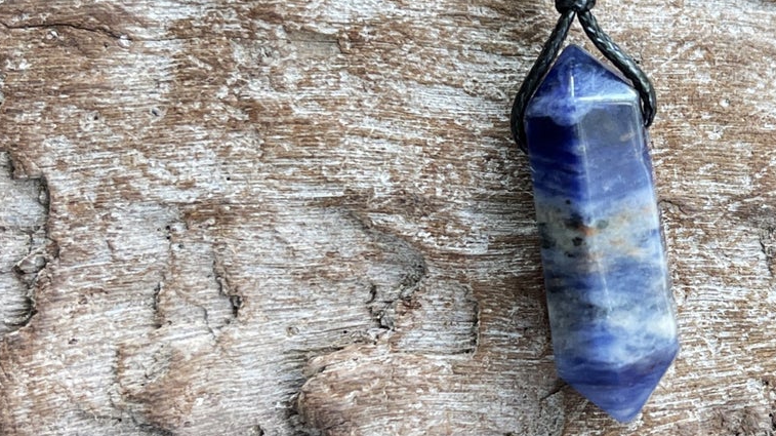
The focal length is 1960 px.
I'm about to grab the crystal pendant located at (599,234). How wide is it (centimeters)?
1.1 cm.
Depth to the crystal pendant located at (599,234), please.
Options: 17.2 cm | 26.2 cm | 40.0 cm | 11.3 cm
17.2 cm
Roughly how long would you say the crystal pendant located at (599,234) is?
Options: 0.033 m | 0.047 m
0.033 m
